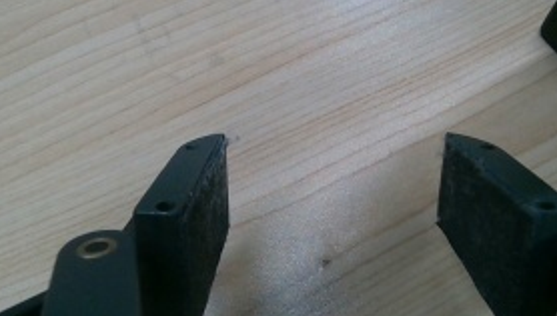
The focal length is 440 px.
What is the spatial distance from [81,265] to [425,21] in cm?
13.8

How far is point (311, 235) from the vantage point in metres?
0.117

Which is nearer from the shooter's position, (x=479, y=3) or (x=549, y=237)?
(x=549, y=237)

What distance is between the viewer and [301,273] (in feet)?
0.367

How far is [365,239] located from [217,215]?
0.044 metres

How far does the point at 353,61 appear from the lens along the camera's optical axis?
0.483ft

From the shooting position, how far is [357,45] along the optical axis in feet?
0.494

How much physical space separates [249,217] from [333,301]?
3.2cm

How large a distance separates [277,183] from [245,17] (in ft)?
0.237

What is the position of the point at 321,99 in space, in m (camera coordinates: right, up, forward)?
(0.014, 0.019, 0.140)

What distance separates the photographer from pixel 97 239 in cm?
7.0

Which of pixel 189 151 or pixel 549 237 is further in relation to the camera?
pixel 189 151

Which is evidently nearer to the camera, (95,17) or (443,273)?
(443,273)

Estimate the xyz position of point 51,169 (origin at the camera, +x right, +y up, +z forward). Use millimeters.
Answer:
(-70, -3, 136)

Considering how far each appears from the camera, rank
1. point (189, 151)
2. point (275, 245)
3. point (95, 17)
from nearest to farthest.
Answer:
point (189, 151), point (275, 245), point (95, 17)

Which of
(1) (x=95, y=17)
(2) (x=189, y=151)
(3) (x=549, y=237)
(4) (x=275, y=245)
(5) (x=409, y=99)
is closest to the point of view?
(3) (x=549, y=237)

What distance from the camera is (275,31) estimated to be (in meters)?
0.158

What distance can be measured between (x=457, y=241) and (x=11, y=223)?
0.122 meters

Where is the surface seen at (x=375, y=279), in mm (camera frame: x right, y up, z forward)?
(24, -30, 109)

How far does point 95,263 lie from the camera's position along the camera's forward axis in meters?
0.064

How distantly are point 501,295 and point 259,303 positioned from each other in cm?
5.7

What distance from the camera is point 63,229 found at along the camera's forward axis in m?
0.125

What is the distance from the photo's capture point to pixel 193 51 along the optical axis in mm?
156
